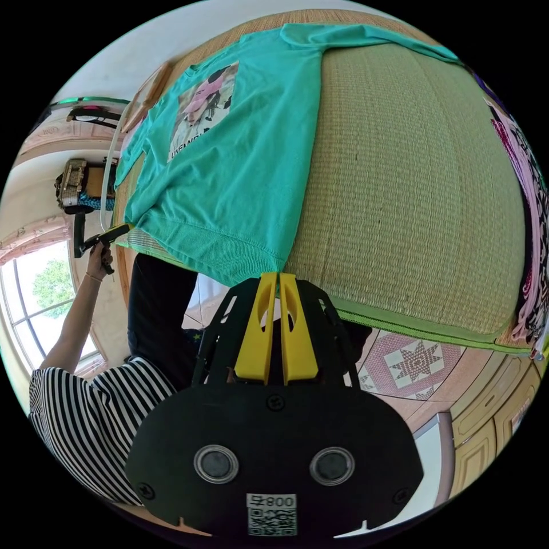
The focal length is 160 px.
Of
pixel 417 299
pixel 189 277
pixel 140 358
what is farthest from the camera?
pixel 189 277

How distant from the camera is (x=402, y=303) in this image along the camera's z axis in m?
0.180

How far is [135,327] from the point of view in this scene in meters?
0.401

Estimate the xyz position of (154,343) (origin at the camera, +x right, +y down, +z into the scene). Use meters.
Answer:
(-0.374, 0.200, 0.387)

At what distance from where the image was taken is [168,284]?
49.6 cm

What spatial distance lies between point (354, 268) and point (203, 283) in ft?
4.454

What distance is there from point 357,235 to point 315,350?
182mm

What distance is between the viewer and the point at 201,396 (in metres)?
0.045

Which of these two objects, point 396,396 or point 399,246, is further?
point 396,396

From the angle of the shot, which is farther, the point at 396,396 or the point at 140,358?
the point at 396,396

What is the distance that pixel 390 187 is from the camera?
6.40 inches

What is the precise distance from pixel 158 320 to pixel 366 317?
1.881 feet

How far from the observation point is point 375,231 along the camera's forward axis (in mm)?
184

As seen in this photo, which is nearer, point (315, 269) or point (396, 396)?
point (315, 269)

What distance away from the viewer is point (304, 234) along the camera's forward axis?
0.227m

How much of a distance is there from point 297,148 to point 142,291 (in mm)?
607

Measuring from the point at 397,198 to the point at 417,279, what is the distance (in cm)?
11.2

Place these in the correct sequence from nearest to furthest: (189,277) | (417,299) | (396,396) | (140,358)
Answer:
(417,299) → (140,358) → (189,277) → (396,396)

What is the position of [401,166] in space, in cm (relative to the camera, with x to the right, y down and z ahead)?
(17.5, -15.7, 14.7)

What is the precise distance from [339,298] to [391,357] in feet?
3.184

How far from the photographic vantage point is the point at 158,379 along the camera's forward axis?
1.006 ft

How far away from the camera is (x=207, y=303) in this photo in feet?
4.470

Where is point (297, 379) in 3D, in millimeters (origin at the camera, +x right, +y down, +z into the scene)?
(9, 42, 59)
